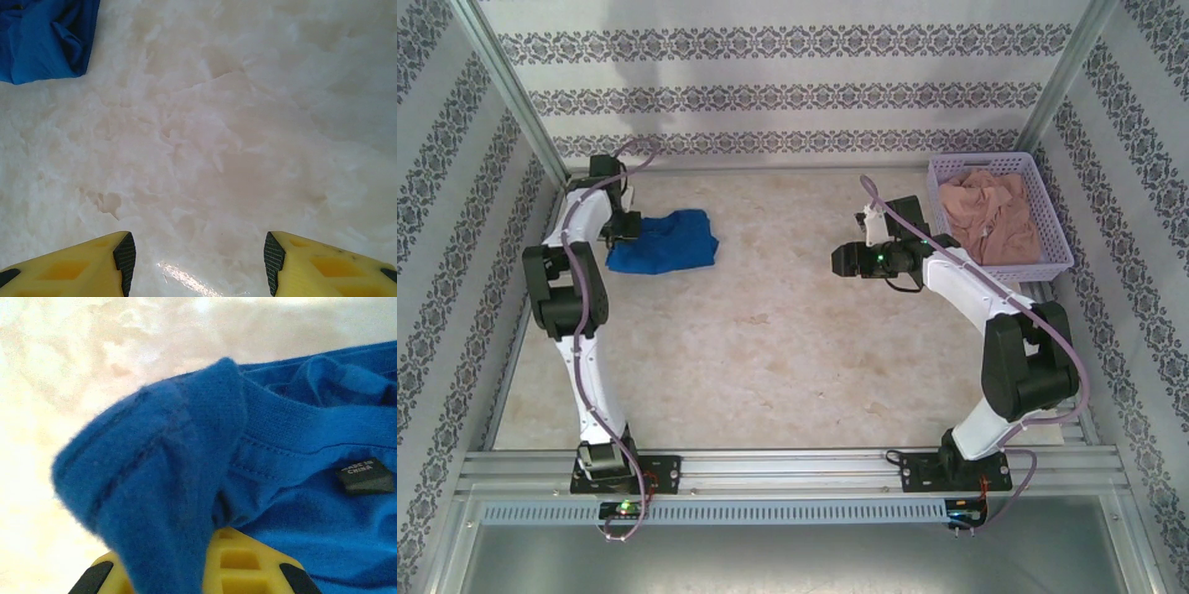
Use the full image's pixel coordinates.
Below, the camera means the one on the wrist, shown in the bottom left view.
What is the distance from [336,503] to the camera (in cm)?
10.1

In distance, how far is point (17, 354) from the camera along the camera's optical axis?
14.9cm

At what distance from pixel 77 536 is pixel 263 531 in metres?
0.124

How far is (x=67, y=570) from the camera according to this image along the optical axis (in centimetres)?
16.4

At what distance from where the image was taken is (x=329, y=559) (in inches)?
4.19

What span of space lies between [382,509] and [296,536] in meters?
0.037

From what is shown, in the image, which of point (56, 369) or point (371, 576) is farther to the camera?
point (56, 369)

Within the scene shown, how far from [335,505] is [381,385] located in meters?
0.053

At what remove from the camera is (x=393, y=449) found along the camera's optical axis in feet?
0.324

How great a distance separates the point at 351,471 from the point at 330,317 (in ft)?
0.255

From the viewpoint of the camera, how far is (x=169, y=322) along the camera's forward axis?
5.22 inches

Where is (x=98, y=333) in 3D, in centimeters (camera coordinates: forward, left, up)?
(13.9, 5.5, 6.6)

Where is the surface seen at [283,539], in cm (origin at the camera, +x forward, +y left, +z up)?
(9.8, -3.6, -3.7)

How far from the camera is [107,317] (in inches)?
5.41

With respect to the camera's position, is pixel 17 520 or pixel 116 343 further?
pixel 17 520

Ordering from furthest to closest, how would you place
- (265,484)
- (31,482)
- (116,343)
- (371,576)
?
(31,482) > (116,343) > (371,576) > (265,484)

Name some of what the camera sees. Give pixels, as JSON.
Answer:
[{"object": "t-shirt", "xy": [155, 482]}]

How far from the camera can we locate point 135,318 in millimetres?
135
